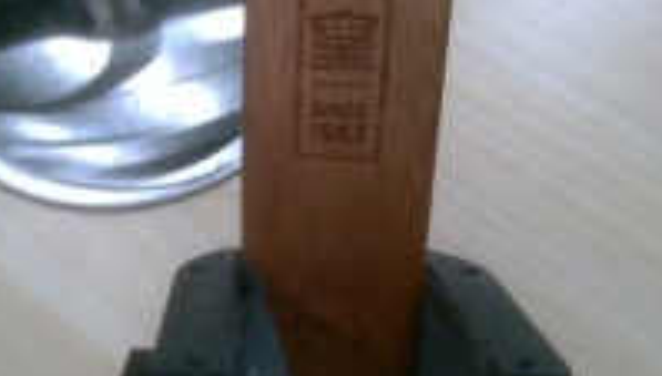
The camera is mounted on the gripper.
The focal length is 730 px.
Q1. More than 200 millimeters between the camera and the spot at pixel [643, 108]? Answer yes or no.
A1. yes

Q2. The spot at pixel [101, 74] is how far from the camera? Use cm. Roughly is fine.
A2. 26 centimeters or so.

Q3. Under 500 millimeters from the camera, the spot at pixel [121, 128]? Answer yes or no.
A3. yes

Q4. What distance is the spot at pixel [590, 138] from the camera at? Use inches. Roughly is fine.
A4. Depth: 11 inches.

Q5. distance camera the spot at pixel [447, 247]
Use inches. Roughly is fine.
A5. 10 inches from the camera.

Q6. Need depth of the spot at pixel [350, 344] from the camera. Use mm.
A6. It's 98 millimeters away.

